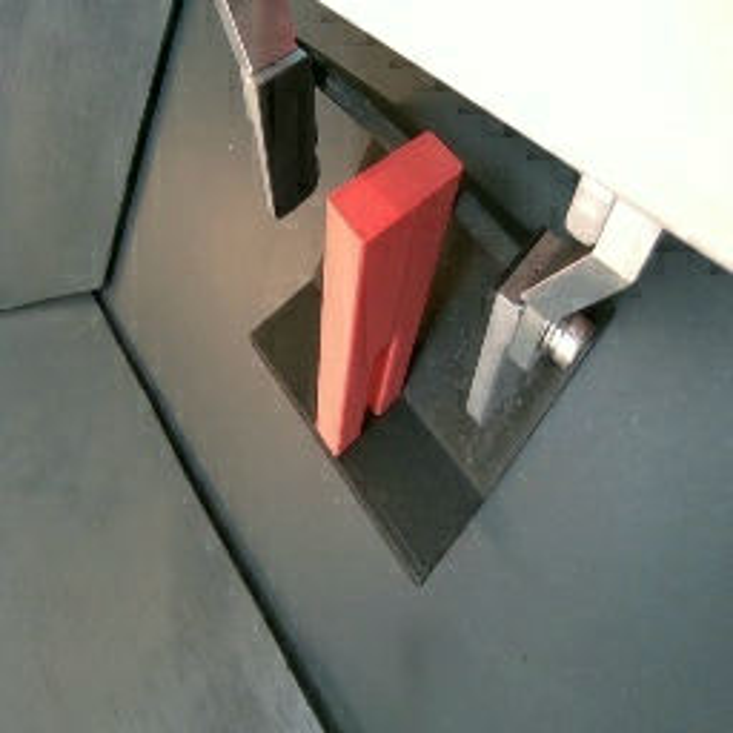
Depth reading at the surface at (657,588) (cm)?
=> roughly 17 centimetres
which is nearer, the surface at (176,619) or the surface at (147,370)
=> the surface at (176,619)
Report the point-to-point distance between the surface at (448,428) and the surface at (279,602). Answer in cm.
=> roughly 15 centimetres
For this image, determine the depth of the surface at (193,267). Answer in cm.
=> roughly 30 centimetres
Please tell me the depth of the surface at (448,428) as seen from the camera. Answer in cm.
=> roughly 20 centimetres
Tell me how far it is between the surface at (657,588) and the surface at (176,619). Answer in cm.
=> roughly 26 centimetres
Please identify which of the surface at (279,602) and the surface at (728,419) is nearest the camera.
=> the surface at (728,419)
